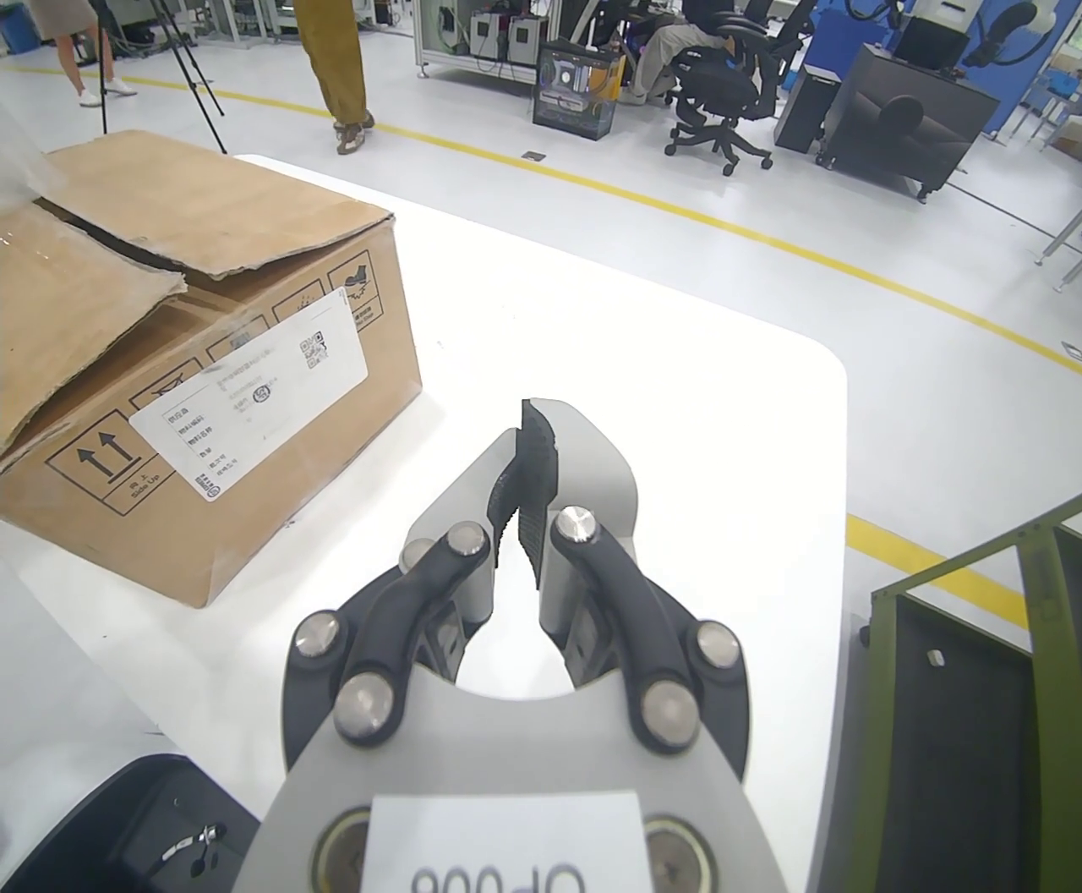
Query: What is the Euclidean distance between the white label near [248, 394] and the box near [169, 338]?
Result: ~4.8 centimetres
